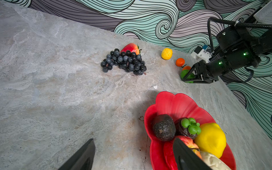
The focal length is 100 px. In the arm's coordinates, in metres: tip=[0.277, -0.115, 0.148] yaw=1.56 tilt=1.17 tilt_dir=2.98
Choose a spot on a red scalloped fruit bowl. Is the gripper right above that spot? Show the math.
Red scalloped fruit bowl: pixel (176, 102)
Going straight down, the gripper lands at: (109, 157)
Offset right in the picture: about 0.192 m
Offset up in the picture: about 0.138 m
Picture right, in the arm's axes = (cos(yaw), sin(yaw)) = (cos(1.56), sin(1.56)) = (0.011, 1.000)
Picture up, in the arm's axes = (-sin(yaw), cos(yaw)) = (-1.000, 0.011)
Move = offset right * picture right + offset up * picture up = 0.192 * (0.011, 1.000) + 0.138 * (-1.000, 0.011) = (-0.136, 0.194) m
New position = tip + move = (0.277, -0.115) + (-0.136, 0.194) = (0.141, 0.079) m
Distance to move = sqrt((-0.136)^2 + 0.194^2) = 0.237 m
Lined up (within 0.02 m)? 0.237 >= 0.02, so no
